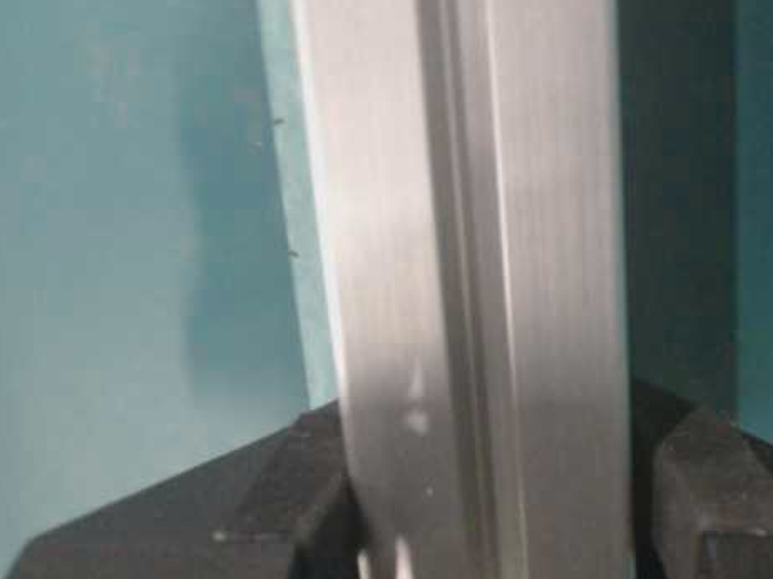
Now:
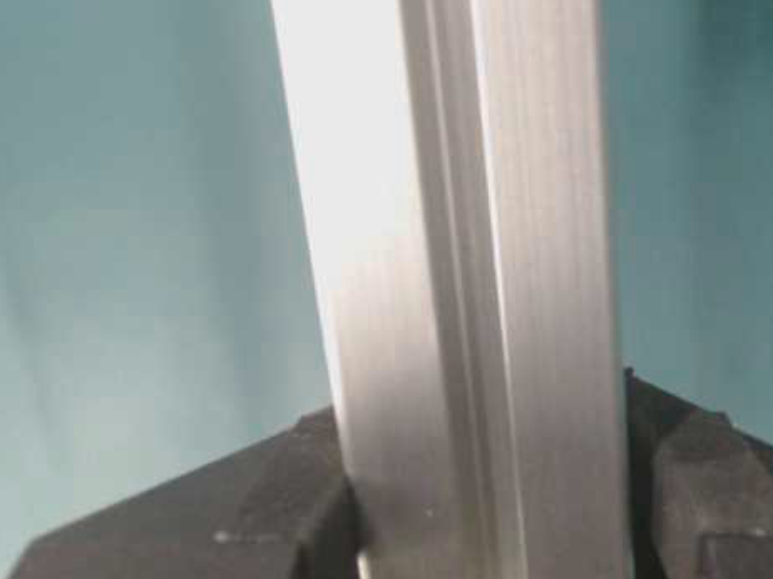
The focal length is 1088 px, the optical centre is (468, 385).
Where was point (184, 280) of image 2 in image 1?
out of view
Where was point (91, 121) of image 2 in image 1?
out of view
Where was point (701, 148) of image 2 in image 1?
out of view
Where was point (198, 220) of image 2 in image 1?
out of view
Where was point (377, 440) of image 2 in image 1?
moved
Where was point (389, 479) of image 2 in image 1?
moved
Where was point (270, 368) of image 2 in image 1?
out of view
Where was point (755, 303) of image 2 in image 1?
out of view
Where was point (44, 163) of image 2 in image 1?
out of view
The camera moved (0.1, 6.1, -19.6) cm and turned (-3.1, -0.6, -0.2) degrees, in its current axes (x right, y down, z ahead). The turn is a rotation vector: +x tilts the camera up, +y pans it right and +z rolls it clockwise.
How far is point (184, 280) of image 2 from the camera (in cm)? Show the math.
Same point in image 1: out of view, so can't triangulate
Estimated depth ≈ 37.0 cm
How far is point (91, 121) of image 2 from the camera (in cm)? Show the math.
Same point in image 1: out of view, so can't triangulate
Estimated depth ≈ 35.3 cm
